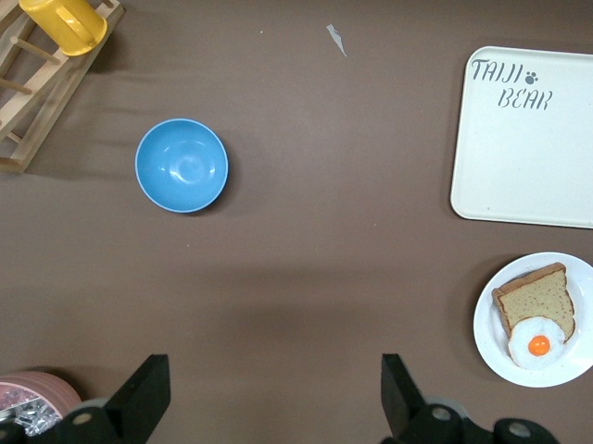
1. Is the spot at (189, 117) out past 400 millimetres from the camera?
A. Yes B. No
A
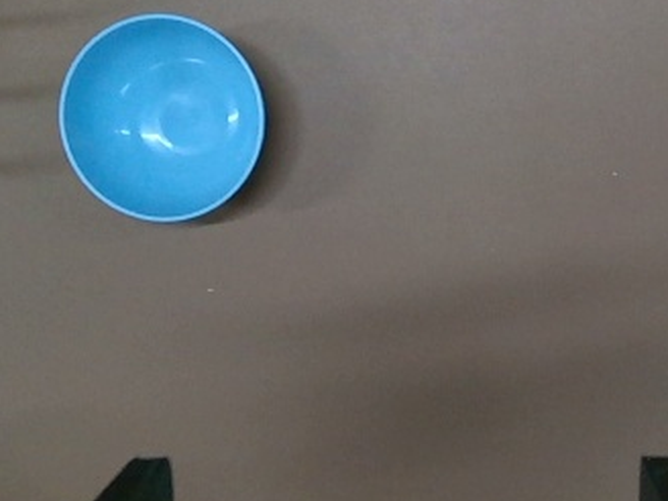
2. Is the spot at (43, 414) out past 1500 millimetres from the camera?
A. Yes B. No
B
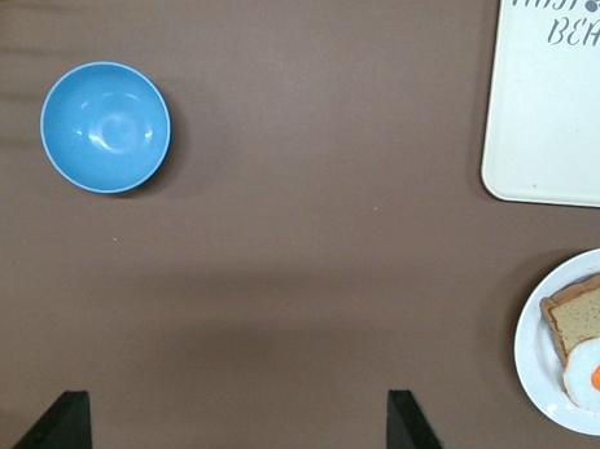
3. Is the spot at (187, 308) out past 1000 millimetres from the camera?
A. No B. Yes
A
